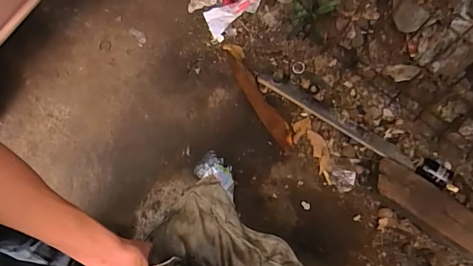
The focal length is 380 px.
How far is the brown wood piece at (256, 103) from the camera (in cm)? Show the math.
Endpoints: (224, 48), (293, 143)
Actual size ≈ 41.5 cm
Size in pixels = sqrt((293 - 224)^2 + (143 - 48)^2) = 117 px
Depth = focal length * actual size / size in pixels = 380 * 41.5 / 117 = 134.8 cm
